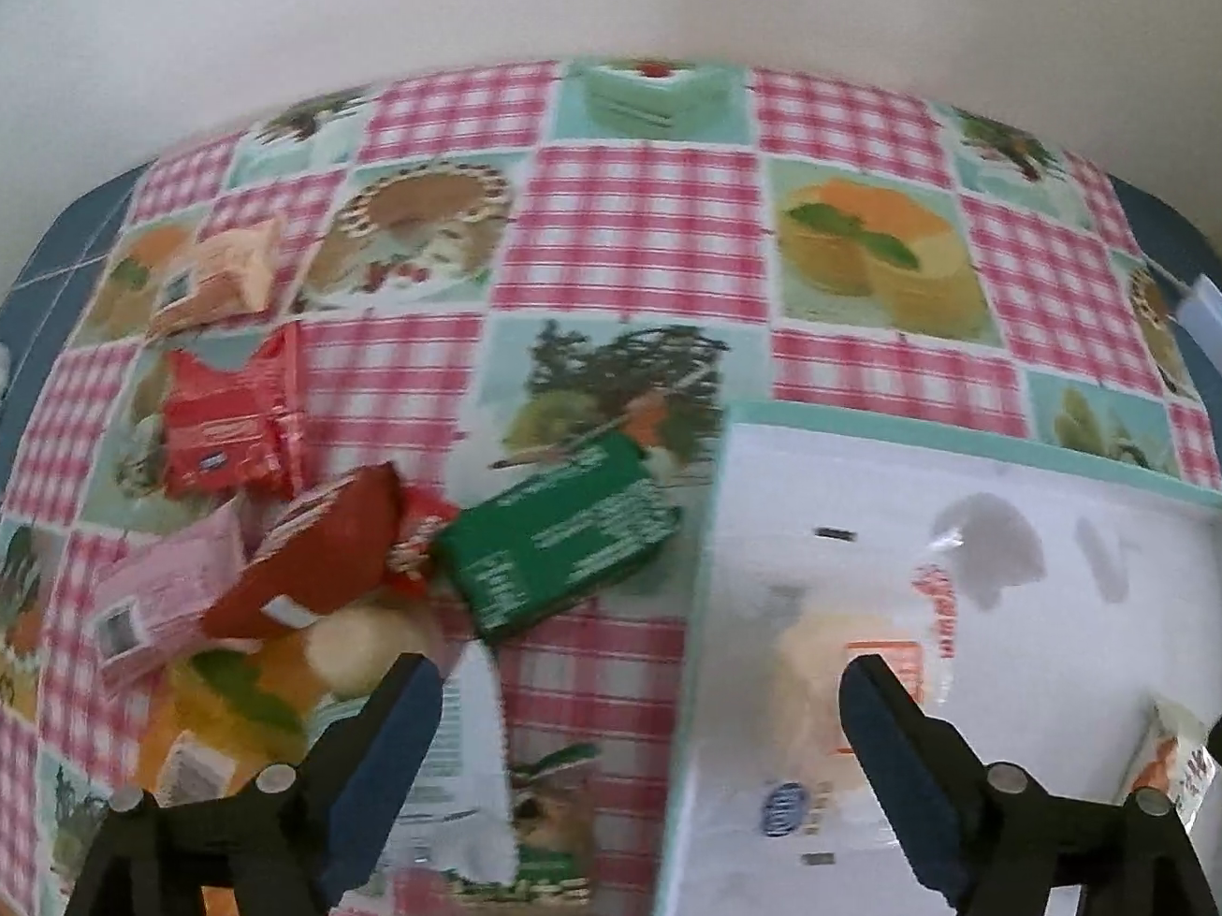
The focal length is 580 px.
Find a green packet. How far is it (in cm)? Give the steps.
Location: (579, 525)
Edges: (458, 590), (656, 483)
Size in the image = √((656 - 458)² + (590 - 483)²) = 225 px
True size ≈ 7.0 cm
Depth = focal length · true size / size in the image = 580 · 7.0 / 225 = 18.0 cm
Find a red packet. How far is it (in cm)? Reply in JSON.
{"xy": [236, 428], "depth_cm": 18.5}
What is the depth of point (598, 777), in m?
0.17
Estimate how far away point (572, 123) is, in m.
0.28
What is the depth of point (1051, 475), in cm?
19.0
